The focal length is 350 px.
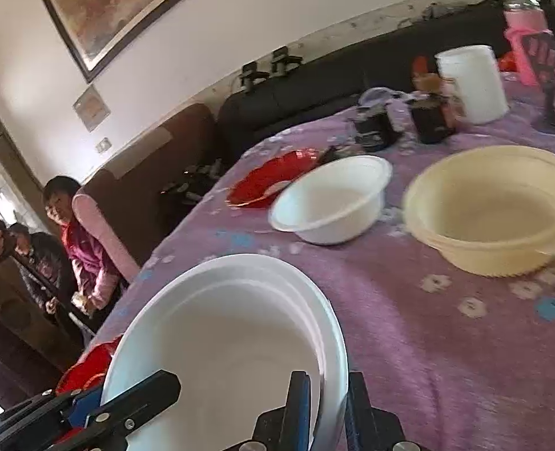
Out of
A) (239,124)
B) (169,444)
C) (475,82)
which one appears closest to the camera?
(169,444)

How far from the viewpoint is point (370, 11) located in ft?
4.832

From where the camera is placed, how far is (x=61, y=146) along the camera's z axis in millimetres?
2667

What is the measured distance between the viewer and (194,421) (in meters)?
0.160

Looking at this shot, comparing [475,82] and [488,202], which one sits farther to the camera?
[475,82]

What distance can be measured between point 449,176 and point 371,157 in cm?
10.3

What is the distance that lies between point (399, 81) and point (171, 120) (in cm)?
118.6

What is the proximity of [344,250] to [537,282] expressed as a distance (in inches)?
7.06

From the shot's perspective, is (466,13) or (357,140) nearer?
(357,140)

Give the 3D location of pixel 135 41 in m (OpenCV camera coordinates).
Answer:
(-0.938, -1.225, 1.934)

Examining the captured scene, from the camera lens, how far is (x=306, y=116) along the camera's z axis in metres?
1.637

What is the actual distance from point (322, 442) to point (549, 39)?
1.662 feet

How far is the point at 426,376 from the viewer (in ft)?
0.592

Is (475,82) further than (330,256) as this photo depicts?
Yes

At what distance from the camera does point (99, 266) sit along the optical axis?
1607 millimetres

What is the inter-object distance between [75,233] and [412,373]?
1719mm

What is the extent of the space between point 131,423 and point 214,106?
2120 mm

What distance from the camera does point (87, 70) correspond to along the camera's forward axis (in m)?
2.146

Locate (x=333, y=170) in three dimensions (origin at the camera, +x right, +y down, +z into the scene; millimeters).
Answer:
(64, -66, 406)

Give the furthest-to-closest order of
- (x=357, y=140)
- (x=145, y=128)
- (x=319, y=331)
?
(x=145, y=128) → (x=357, y=140) → (x=319, y=331)

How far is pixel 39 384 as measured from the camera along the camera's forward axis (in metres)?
0.768

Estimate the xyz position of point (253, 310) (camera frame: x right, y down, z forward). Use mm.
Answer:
(-12, 41, 168)

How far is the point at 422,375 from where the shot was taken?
18.2cm
